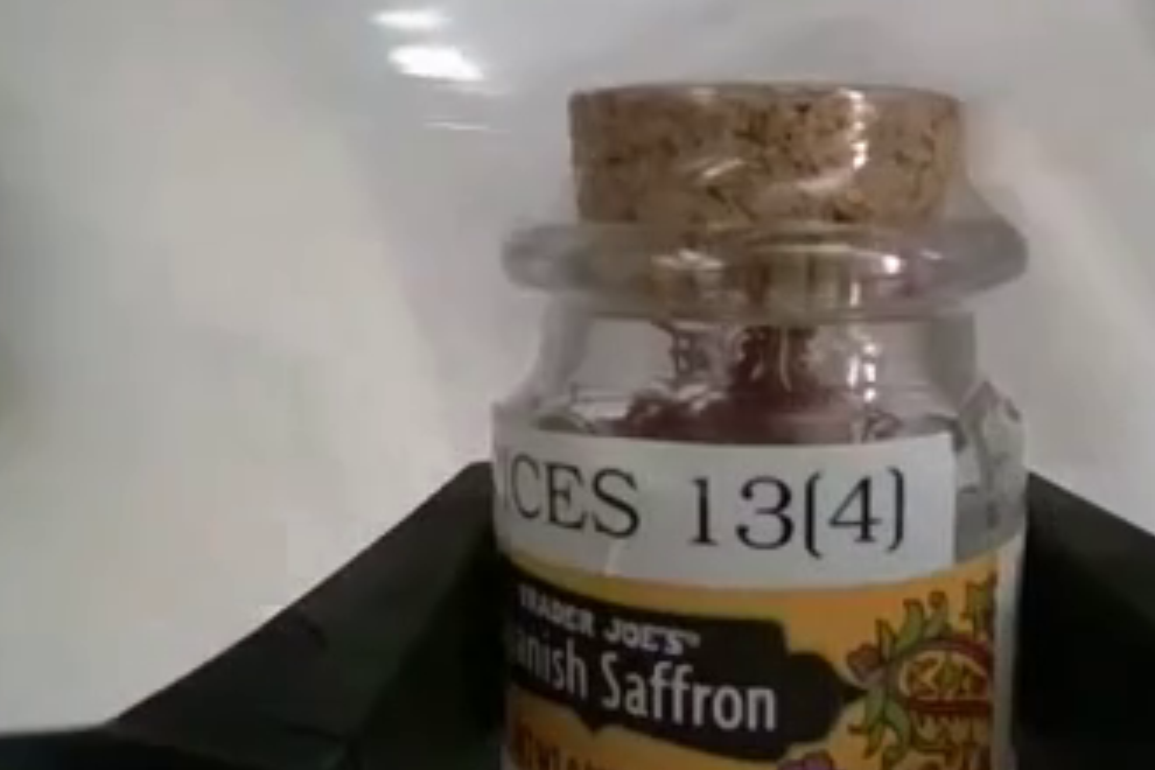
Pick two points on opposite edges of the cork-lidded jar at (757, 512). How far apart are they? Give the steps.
Actual size: about 4.0 cm
Opposite edges: (498, 512), (1023, 512)
Apparent size = 1023 - 498 = 525 px
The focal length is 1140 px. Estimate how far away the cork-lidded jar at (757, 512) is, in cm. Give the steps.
Depth = focal length * actual size / apparent size = 1140 * 4.0 / 525 = 8.7 cm
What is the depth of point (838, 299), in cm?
8.4
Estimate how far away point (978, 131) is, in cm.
36.1
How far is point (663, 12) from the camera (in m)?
0.383
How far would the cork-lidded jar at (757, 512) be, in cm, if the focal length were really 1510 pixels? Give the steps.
Depth = focal length * actual size / apparent size = 1510 * 4.0 / 525 = 11.5 cm
